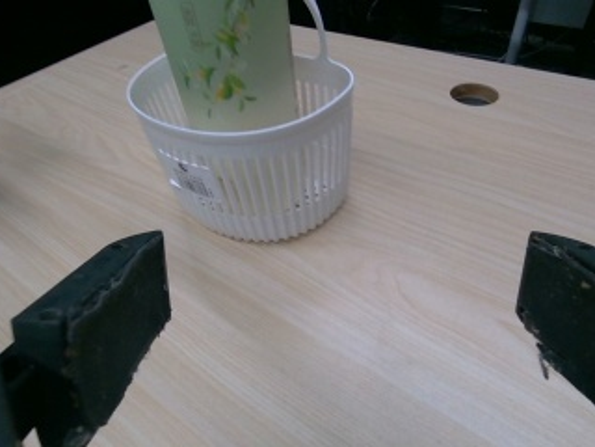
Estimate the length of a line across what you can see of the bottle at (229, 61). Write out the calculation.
Actual span ≈ 7.2 cm
Opposite edges: (172, 67), (292, 56)
Span in the image = √((292 - 172)² + (67 - 56)²) = 121 px
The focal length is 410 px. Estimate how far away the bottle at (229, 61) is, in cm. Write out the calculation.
Depth = focal length · actual span / span in the image = 410 · 7.2 / 121 = 24.4 cm
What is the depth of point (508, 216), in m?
0.305
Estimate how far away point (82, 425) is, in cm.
6.3
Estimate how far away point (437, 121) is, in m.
0.401
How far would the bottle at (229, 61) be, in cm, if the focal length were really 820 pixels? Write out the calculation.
Depth = focal length · actual span / span in the image = 820 · 7.2 / 121 = 48.8 cm
